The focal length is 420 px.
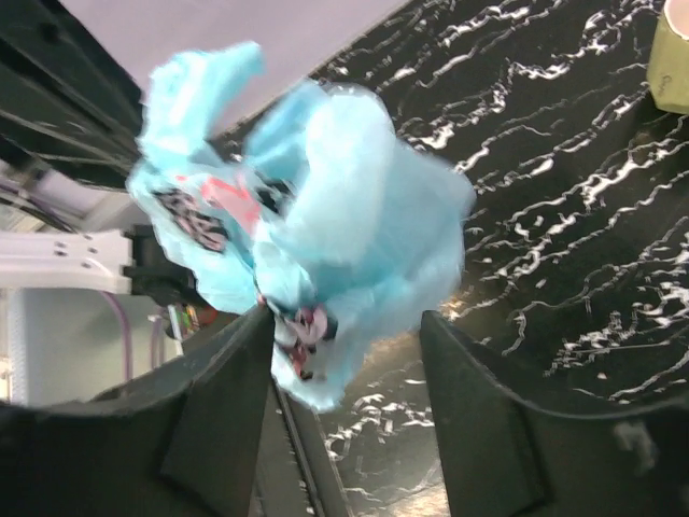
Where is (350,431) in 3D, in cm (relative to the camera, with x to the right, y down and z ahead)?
(0.2, 18.8, 47.0)

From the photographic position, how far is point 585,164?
44.9 centimetres

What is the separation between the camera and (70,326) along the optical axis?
2.371 feet

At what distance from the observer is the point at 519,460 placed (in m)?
0.062

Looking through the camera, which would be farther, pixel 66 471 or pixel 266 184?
pixel 266 184

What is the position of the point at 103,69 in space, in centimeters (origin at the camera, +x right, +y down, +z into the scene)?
(-10.0, -7.9, 17.0)

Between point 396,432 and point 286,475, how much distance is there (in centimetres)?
14.3

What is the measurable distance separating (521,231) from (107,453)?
1.520 ft

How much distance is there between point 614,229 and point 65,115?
45.6cm

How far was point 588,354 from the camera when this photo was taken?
39.7 centimetres

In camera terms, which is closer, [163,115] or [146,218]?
[163,115]

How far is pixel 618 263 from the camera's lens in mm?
409

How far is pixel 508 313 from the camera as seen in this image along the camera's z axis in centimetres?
43.7

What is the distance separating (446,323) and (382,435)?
372mm

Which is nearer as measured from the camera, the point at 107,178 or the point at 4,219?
the point at 107,178

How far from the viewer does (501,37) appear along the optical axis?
1.762ft

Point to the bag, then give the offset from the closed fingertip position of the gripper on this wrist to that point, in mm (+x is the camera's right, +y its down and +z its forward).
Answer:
(322,215), offset (-6, -34, -22)

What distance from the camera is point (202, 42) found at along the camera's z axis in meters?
0.626
